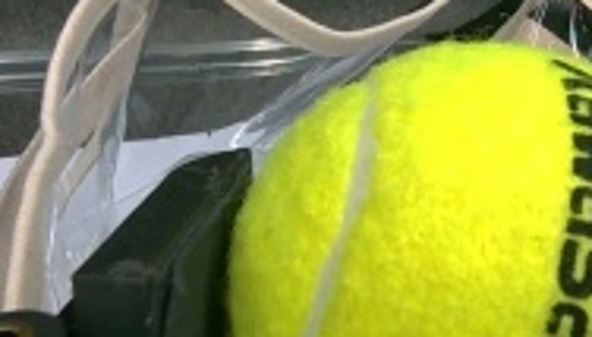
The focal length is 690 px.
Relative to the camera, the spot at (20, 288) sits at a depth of 133 millimetres.
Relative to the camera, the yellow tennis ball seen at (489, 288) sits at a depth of 64 millimetres.
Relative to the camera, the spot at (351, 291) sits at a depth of 69 millimetres.
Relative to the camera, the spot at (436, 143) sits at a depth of 70 millimetres.
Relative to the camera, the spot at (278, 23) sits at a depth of 227 millimetres.
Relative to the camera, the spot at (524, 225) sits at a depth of 64 millimetres.
